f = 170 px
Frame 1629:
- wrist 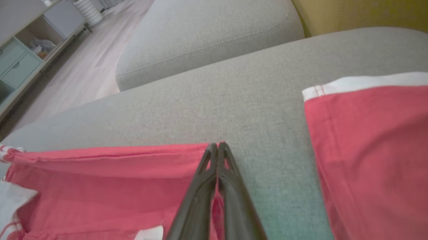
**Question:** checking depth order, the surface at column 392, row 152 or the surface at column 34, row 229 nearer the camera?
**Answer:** The surface at column 392, row 152.

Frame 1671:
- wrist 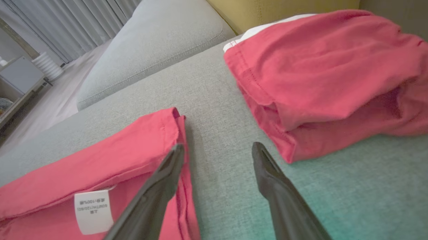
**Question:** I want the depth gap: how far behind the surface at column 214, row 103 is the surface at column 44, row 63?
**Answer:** 2.297 metres.

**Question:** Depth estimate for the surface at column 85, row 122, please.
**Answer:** 0.277 metres.

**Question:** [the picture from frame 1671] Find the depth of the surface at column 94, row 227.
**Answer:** 0.119 metres.

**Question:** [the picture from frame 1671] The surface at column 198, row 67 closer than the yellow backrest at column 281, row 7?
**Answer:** Yes.

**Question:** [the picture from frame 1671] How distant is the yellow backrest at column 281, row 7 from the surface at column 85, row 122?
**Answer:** 0.486 metres.

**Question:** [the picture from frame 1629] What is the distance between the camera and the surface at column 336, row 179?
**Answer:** 0.103 metres.

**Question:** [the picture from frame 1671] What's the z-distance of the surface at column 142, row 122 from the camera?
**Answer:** 0.179 metres.

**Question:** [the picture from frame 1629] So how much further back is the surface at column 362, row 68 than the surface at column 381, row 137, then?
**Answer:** 0.094 metres.

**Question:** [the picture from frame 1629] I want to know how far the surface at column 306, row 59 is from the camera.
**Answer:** 0.238 metres.

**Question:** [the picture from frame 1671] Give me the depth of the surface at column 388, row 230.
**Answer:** 0.083 metres.

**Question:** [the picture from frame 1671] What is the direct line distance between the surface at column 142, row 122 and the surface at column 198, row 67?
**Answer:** 0.142 metres.

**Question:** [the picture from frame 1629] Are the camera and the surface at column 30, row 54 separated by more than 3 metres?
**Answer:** No.

